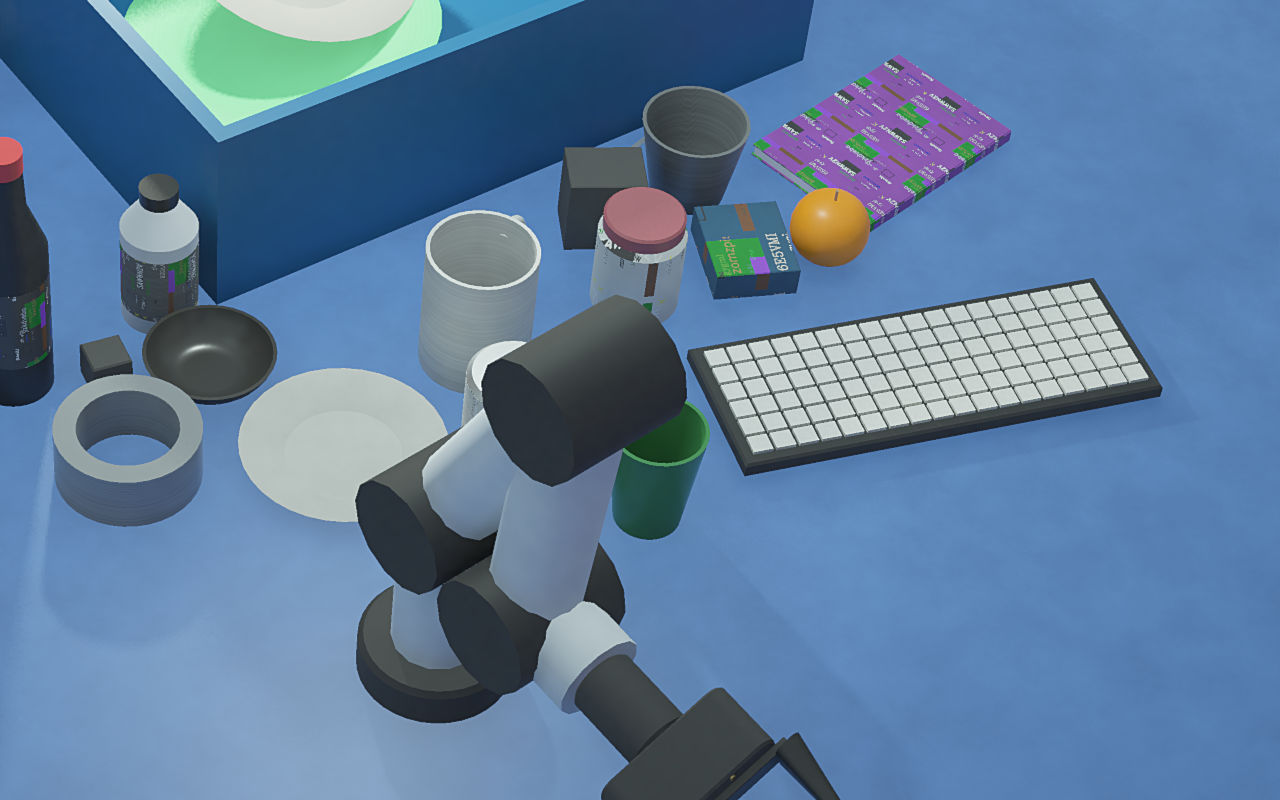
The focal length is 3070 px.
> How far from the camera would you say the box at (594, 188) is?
Roughly 2.5 m.
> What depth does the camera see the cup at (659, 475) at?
2.2 m or so.
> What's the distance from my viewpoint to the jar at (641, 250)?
Depth: 2.4 m.
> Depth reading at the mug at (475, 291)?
Approximately 2.3 m.
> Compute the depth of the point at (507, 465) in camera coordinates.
Estimated at 1.9 m.
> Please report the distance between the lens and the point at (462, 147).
2.5 m from the camera.
